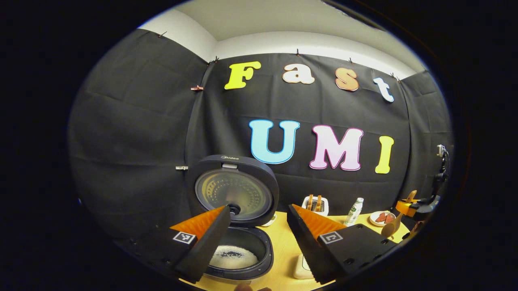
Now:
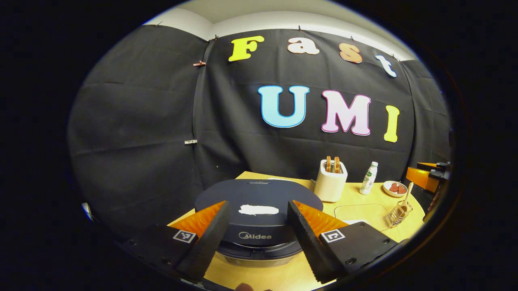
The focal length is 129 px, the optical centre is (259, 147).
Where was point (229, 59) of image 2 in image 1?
[225, 86]
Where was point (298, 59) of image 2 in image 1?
[291, 90]
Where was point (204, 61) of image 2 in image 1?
[201, 85]
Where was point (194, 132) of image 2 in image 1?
[185, 158]
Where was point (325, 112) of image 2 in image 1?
[315, 149]
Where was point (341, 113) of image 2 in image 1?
[330, 149]
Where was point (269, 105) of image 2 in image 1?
[259, 140]
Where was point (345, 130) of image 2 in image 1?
[334, 166]
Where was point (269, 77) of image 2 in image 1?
[261, 110]
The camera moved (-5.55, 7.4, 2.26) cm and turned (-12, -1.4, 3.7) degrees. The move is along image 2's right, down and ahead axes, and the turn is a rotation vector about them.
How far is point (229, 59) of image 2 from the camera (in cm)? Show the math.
In image 1: (225, 86)
Lens distortion: too large to triangulate
Depth: about 78.1 cm
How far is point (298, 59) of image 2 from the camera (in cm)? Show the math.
In image 1: (291, 90)
Lens distortion: too large to triangulate
Depth: about 67.8 cm
